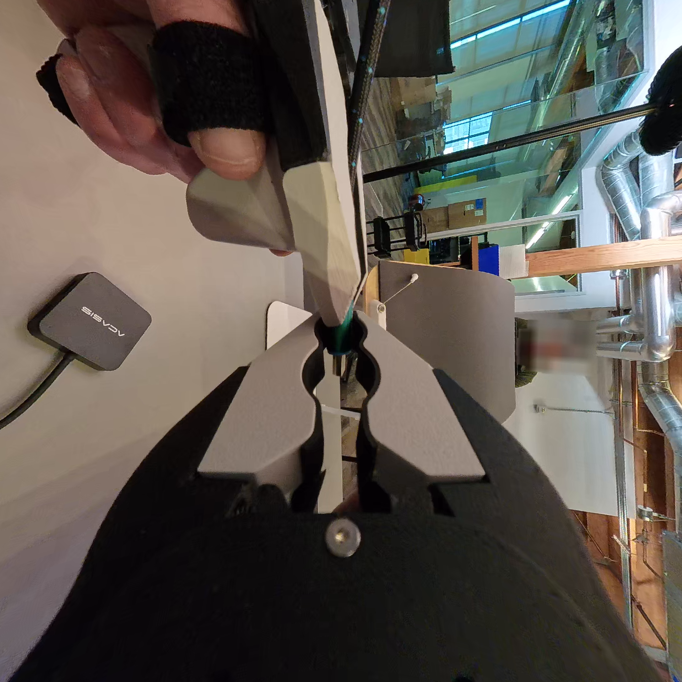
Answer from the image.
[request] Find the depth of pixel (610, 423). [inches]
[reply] 148 in, roughly.
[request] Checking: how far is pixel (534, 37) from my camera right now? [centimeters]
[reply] 457 cm, roughly.
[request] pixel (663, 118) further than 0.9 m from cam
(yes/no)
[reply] Yes
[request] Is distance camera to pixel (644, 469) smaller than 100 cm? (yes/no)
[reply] No
